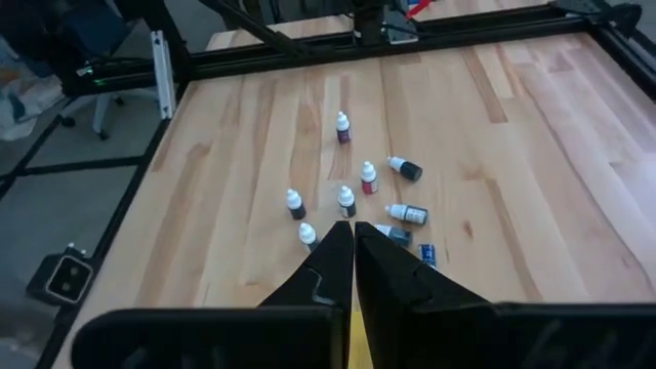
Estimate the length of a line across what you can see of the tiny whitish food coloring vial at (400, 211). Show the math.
Actual span ≈ 4.7 cm
Edge pixels: (385, 209), (426, 217)
Span in pixels = √((426 - 385)² + (217 - 209)²) = 42 px
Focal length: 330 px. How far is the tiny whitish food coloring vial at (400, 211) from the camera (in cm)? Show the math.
Depth = focal length × actual span / span in pixels = 330 × 4.7 / 42 = 36.9 cm
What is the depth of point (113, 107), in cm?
225.7
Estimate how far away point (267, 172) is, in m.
0.47
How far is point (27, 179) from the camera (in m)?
1.91
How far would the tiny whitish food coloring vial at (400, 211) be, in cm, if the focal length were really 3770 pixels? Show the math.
Depth = focal length × actual span / span in pixels = 3770 × 4.7 / 42 = 421.9 cm
